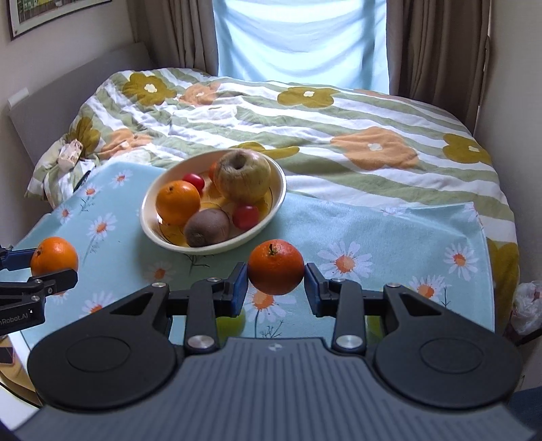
<question>Give the depth of the spot at pixel (144, 34) relative to the camera. [cm]</question>
<answer>130cm</answer>
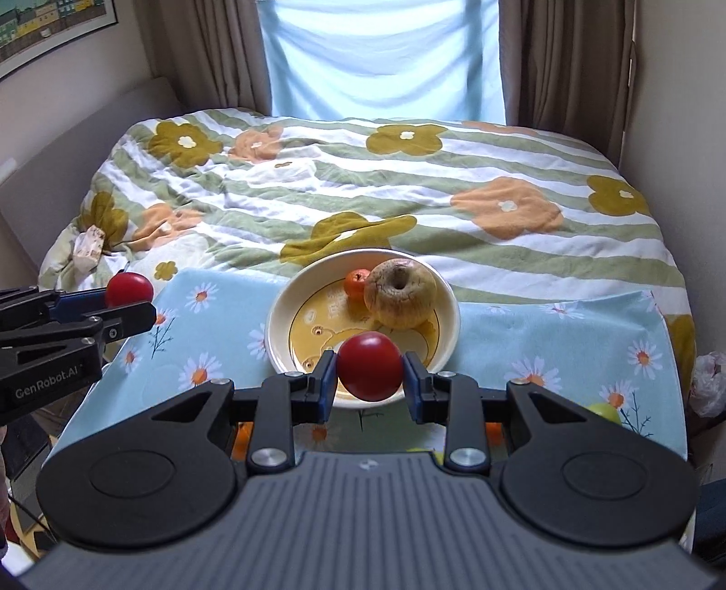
<question>Give the depth of the spot at pixel (155, 57) relative to the camera. [cm]</question>
<answer>120cm</answer>
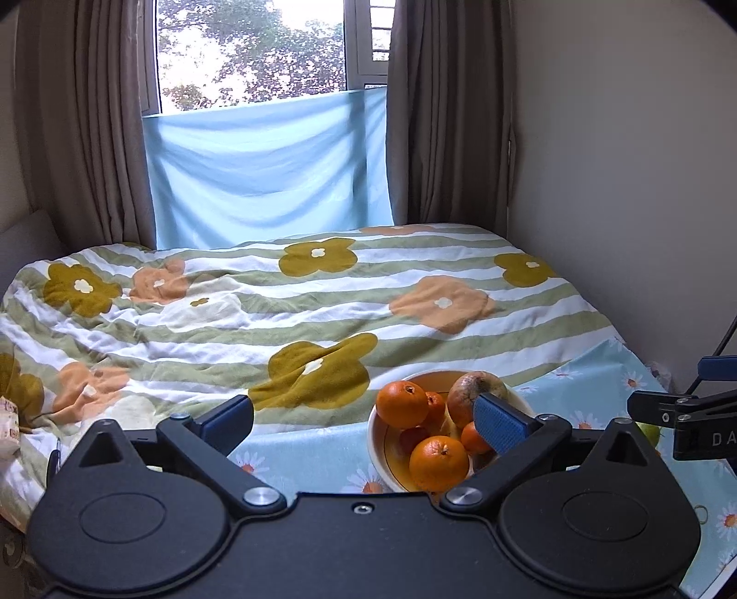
<question>Give the depth of the spot at pixel (227, 129) relative to the camera. [cm]</question>
<answer>124cm</answer>
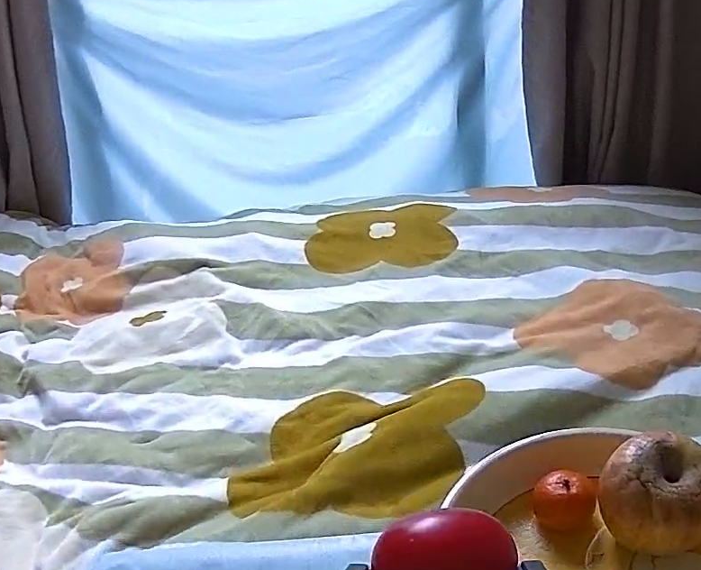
<question>Give the depth of the spot at pixel (587, 181) relative to the camera. [cm]</question>
<answer>153cm</answer>
